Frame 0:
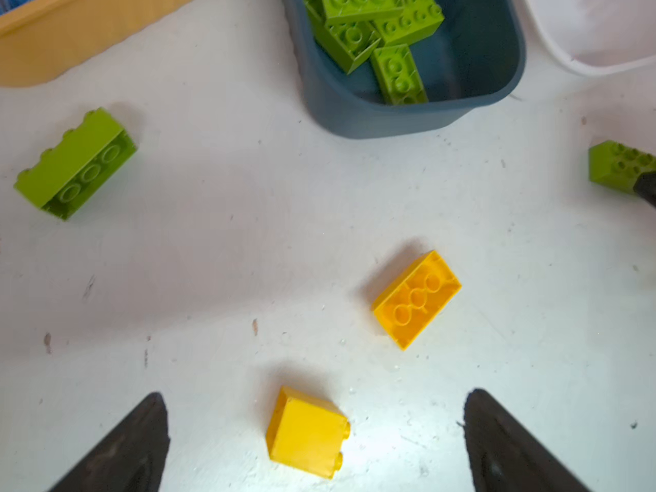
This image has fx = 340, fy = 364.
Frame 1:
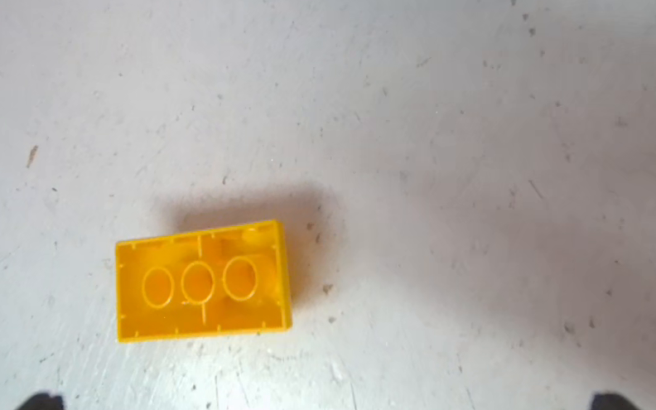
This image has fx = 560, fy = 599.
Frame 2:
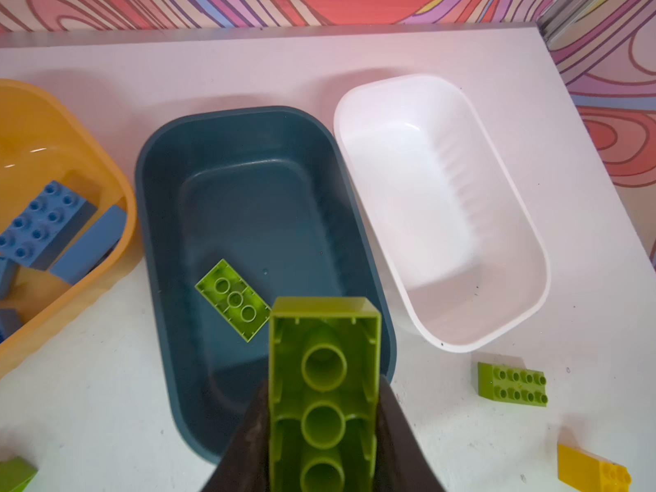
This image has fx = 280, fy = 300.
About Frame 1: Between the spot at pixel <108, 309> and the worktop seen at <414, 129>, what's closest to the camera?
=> I'd say the worktop seen at <414, 129>.
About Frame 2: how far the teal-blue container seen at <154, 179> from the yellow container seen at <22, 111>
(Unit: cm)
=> ~11.3 centimetres
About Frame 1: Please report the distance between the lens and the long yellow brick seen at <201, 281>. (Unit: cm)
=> I'd estimate 19.1 centimetres.
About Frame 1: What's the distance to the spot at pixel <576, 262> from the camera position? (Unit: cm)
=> 17.0 centimetres or so.
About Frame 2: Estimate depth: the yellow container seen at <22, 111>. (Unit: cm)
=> Roughly 20.1 centimetres.
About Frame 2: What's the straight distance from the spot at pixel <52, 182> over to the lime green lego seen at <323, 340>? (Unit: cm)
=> That's roughly 28.1 centimetres.
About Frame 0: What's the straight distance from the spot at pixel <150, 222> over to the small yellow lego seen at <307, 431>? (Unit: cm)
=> roughly 15.8 centimetres
